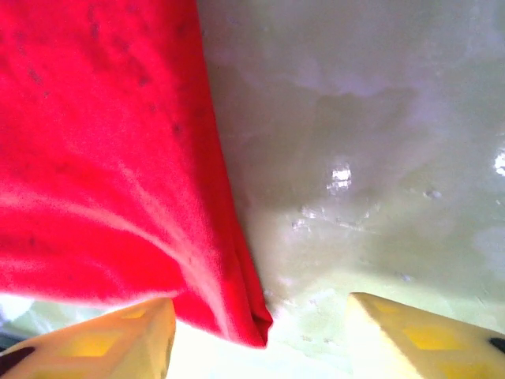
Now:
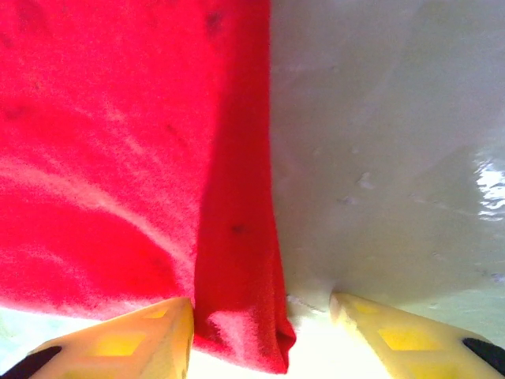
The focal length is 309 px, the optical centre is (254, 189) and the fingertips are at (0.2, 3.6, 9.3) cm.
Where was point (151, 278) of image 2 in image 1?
[167, 277]
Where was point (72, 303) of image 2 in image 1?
[112, 296]
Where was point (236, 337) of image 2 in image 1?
[222, 321]
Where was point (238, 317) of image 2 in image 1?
[223, 306]
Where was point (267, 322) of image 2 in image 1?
[244, 308]
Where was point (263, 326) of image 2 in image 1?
[241, 312]
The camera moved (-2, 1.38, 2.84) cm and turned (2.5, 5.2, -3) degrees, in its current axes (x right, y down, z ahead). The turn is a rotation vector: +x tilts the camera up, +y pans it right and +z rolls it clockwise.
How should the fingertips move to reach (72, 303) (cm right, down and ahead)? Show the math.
In image 1: (112, 296)
Lens distortion: small
Corrected for the turn = (112, 296) rotated by (-2.5, -5.2, 3) degrees = (67, 308)
Shift in x = 67 − 72 = -5 px, too small to triangulate
Depth by eye ≈ 12.3 cm
Right of the camera ≈ -7.4 cm
Down from the camera ≈ 4.6 cm
Offset = (right, down, depth) − fingertips = (-7.4, 4.6, 12.3) − (0.2, 3.6, 9.3) = (-7.6, 1.0, 3.0) cm
Between the fingers? no
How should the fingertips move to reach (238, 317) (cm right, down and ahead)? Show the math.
In image 1: (223, 306)
Lens distortion: small
Corrected for the turn = (223, 306) rotated by (-2.5, -5.2, 3) degrees = (187, 321)
Shift in x = 187 − 238 = -51 px
Pixels from centre = 187 − 254 = -67 px
Depth = (focal length × move right − pixels from centre × move ahead) / shift = (309 × (-2) − (-67) × 2.84) / (-51) = (-618 − (-190.28)) / (-51) = -427.72 / (-51) = 8.4 cm
Right of the camera = (x − centre x) × depth / focal length = (238 − 254) × 8.4 / 309 = -0.4 cm
Down from the camera = (y − centre y) × depth / focal length = (317 − 189) × 8.4 / 309 = 3.5 cm
Offset = (right, down, depth) − fingertips = (-0.4, 3.5, 8.4) − (0.2, 3.6, 9.3) = (-0.6, -0.1, -0.9) cm
Between the fingers? yes
